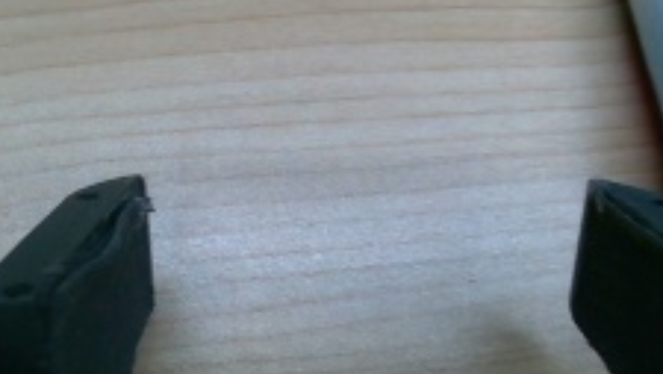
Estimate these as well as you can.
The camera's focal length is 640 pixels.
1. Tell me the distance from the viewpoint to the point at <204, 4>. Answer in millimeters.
The range from the camera to the point at <204, 4> is 138 millimeters.
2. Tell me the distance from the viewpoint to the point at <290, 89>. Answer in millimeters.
The range from the camera to the point at <290, 89> is 130 millimeters.
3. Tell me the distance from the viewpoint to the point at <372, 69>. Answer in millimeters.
The range from the camera to the point at <372, 69> is 135 millimeters.
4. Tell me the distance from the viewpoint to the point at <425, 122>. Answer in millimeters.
The range from the camera to the point at <425, 122> is 131 millimeters.
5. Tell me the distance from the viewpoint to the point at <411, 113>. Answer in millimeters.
The range from the camera to the point at <411, 113> is 131 millimeters.
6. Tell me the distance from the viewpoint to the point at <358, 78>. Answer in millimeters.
The range from the camera to the point at <358, 78> is 134 millimeters.
